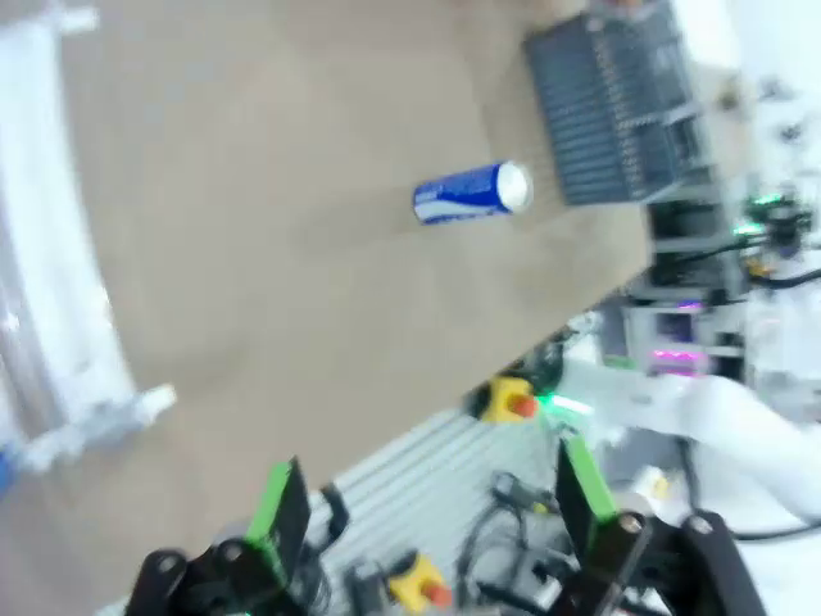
the blue can distance to camera (meters) = 0.419
the blue can width across (meters) = 0.048
